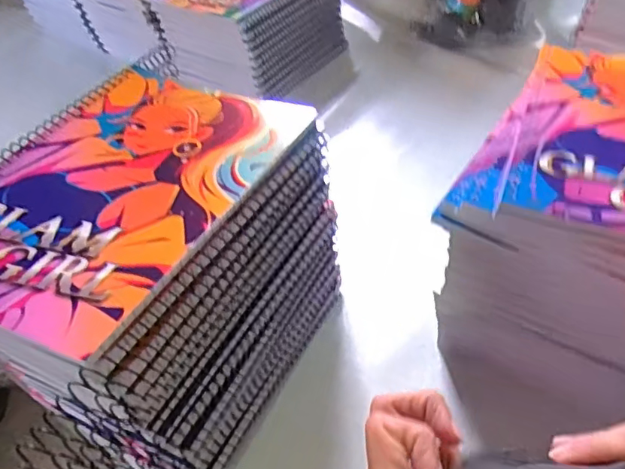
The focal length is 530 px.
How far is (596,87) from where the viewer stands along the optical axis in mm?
357

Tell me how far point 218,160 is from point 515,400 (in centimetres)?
28.3

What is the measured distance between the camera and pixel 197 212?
27.2cm

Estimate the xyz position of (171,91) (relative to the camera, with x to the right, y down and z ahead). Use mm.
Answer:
(-95, -96, 358)

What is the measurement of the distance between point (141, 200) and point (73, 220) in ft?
0.11

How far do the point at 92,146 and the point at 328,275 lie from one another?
0.20 metres

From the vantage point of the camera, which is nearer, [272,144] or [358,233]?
[272,144]

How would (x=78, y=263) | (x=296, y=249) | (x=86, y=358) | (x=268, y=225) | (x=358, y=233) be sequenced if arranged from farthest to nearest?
1. (x=358, y=233)
2. (x=296, y=249)
3. (x=268, y=225)
4. (x=78, y=263)
5. (x=86, y=358)

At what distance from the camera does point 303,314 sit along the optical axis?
0.40m

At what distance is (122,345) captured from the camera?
22.8 cm

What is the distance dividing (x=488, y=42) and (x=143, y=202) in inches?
23.31

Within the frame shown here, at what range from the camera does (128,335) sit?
0.23 meters

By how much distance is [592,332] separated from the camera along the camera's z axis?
33.3 cm

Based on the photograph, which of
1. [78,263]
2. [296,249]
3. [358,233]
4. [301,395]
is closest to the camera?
[78,263]

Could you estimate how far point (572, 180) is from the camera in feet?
0.97

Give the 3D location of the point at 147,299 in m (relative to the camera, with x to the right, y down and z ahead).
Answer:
(-0.072, 0.028, 0.233)

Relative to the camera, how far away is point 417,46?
73.8 cm

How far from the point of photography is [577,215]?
0.908 ft

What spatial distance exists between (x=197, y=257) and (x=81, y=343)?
6.4 centimetres

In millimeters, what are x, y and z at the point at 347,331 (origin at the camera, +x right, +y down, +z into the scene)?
(29, 80, 435)

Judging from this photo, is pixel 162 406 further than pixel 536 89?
No

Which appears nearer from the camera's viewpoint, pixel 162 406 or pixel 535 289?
pixel 162 406

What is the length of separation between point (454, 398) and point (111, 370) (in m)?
0.25
